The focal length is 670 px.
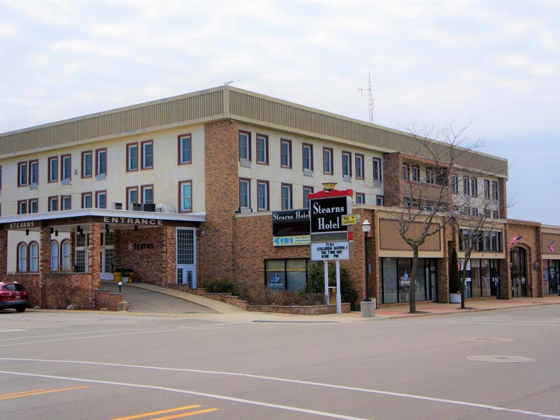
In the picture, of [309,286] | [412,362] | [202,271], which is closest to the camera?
[412,362]

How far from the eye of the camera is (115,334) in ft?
73.9

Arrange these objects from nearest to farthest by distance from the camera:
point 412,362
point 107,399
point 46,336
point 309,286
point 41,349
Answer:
point 107,399 → point 412,362 → point 41,349 → point 46,336 → point 309,286

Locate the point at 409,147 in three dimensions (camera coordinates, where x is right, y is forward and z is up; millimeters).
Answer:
(10356, 53989, 5020)

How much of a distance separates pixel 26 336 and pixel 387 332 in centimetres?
1203

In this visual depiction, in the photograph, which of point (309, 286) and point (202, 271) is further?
point (202, 271)

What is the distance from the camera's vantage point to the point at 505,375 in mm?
11902

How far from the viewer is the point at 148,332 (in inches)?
913

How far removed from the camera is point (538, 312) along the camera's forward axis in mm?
32892

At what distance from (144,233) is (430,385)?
31.6m

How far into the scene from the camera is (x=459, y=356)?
14.7 m

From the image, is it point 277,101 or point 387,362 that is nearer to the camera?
point 387,362

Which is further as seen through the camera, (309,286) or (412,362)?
(309,286)

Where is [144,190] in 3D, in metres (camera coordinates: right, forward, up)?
(-8.94, 44.60, 1.31)

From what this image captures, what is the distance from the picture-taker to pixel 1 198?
5384cm

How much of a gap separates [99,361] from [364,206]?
22.2 m

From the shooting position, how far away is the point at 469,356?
14.5 metres

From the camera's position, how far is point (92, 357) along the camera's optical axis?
1589 cm

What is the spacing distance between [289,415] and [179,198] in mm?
34786

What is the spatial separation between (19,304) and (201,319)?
11.7 meters

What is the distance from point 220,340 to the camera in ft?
63.5

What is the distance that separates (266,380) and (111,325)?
16276 millimetres

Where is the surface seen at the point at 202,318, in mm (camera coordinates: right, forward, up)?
(-3442, 29957, -4823)
